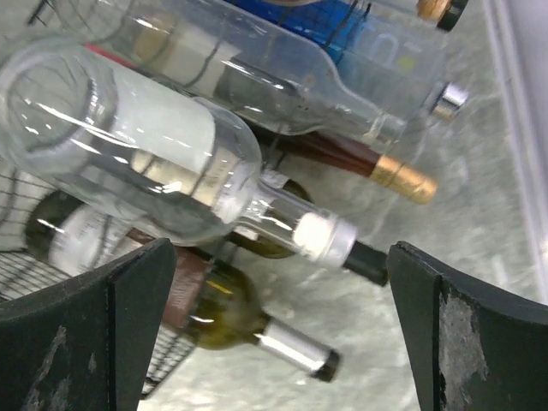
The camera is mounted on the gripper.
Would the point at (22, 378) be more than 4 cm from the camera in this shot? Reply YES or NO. YES
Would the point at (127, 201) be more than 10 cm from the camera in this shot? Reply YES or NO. YES
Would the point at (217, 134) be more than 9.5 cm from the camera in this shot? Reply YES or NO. YES
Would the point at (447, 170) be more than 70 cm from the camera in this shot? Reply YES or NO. NO
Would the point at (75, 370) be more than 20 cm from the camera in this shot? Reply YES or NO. NO
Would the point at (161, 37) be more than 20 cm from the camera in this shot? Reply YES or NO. YES
